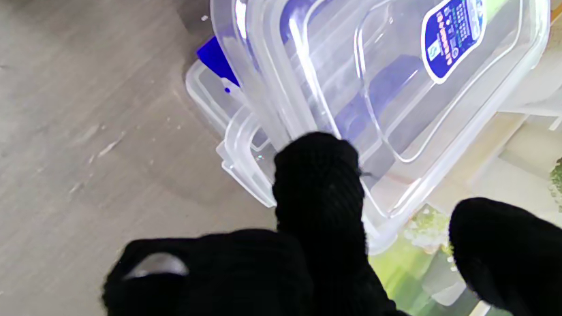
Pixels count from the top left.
**Question:** Depth reading at the surface at (184,64), in inches? Roughly is fine.
**Answer:** 9 inches.

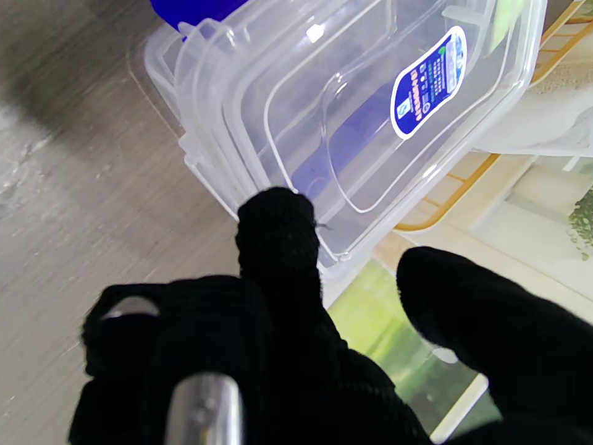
**Question:** Depth reading at the surface at (477,238), in inches? Roughly is fine.
**Answer:** 17 inches.

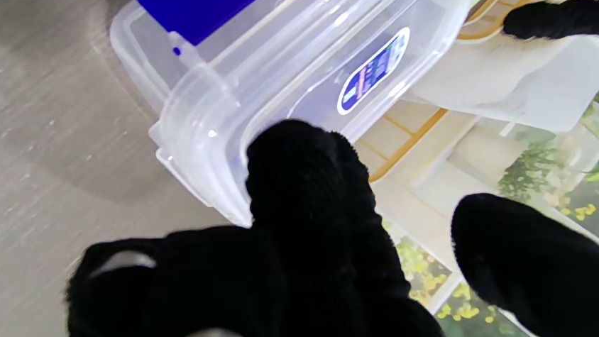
**Question:** Depth reading at the surface at (524,185), in inches? Roughly is fine.
**Answer:** 18 inches.

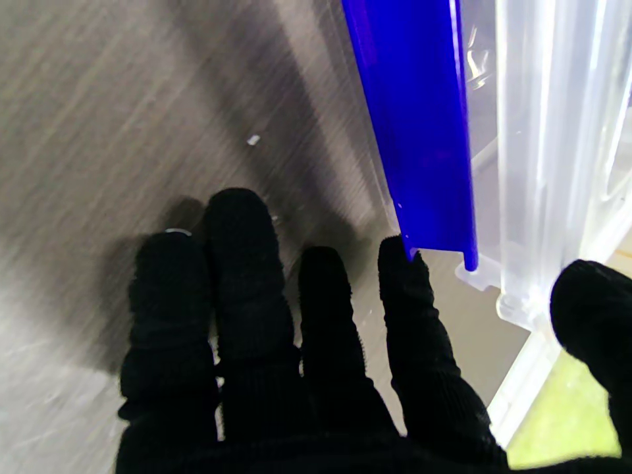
**Question:** Depth reading at the surface at (592,185), in inches? Roughly is fine.
**Answer:** 4 inches.

